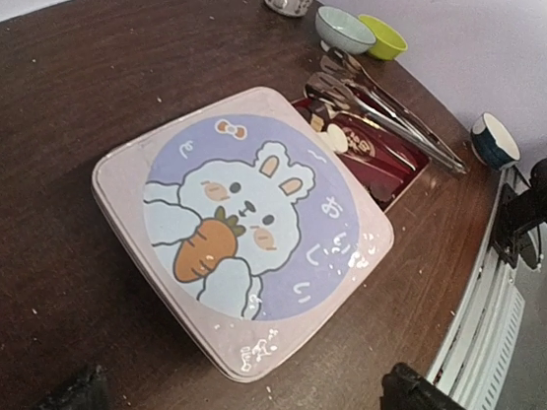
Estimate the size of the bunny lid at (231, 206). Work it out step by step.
Physical span ≈ 18.2 cm
Endpoints: (166, 125), (325, 321)
Span in pixels = sqrt((325 - 166)^2 + (321 - 125)^2) = 252 px
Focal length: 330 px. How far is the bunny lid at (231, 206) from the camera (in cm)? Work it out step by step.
Depth = focal length * physical span / span in pixels = 330 * 18.2 / 252 = 23.8 cm
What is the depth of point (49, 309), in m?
0.217
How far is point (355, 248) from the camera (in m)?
0.241
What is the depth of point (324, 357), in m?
0.264
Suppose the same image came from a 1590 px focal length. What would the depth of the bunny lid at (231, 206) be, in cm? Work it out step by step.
Depth = focal length * physical span / span in pixels = 1590 * 18.2 / 252 = 114.8 cm
